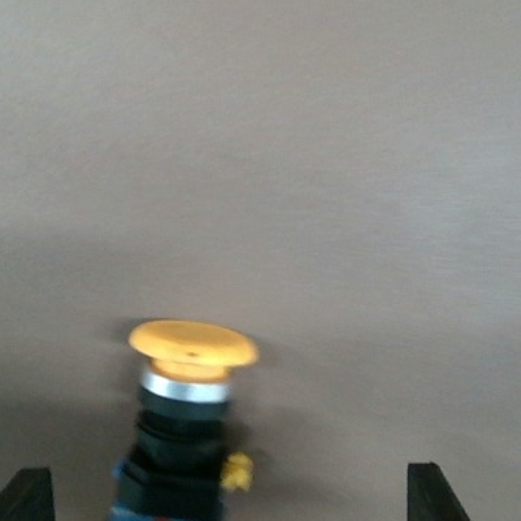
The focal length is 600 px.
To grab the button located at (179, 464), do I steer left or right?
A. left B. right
A

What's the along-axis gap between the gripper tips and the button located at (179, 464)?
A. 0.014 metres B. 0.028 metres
B

